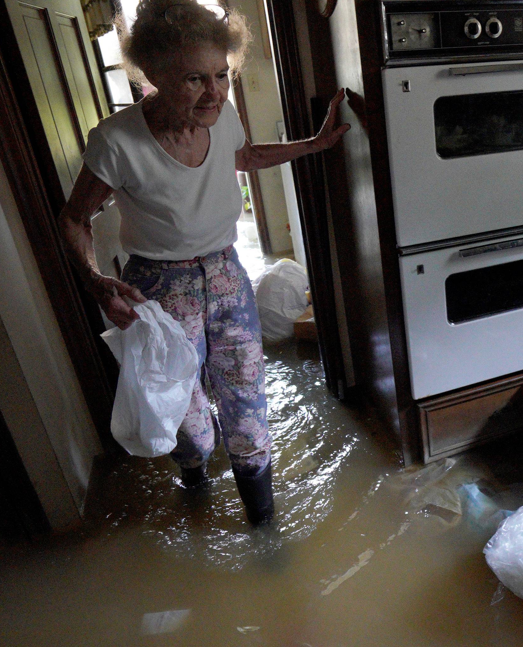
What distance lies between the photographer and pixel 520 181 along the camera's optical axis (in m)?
1.41

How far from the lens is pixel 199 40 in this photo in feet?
3.55

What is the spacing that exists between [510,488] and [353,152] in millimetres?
1127

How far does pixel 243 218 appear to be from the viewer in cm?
595

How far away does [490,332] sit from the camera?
1.53 m

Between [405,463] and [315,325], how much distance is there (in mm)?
904

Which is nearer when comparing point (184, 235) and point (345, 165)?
point (184, 235)

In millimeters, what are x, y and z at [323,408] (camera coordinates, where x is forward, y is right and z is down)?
(2072, 265, 364)

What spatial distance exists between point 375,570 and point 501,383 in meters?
0.74

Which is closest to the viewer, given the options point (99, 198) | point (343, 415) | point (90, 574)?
point (99, 198)

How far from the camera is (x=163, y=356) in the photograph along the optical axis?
1.20 meters

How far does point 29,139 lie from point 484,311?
5.13 ft

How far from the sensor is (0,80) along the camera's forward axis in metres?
1.46

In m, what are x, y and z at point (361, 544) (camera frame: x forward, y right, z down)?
(1.39, 0.29, 0.63)

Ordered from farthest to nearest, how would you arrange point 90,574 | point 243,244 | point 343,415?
1. point 243,244
2. point 343,415
3. point 90,574

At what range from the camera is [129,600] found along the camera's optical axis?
1335 millimetres

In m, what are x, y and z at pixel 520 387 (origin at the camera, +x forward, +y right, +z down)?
(1.64, 0.87, 0.22)

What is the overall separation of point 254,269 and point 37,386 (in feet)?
8.98

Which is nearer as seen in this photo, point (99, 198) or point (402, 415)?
point (99, 198)

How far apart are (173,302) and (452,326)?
0.85 m

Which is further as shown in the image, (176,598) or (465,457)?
(465,457)

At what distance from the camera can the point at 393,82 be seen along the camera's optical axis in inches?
48.9

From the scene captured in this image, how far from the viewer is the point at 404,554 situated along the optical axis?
133 centimetres
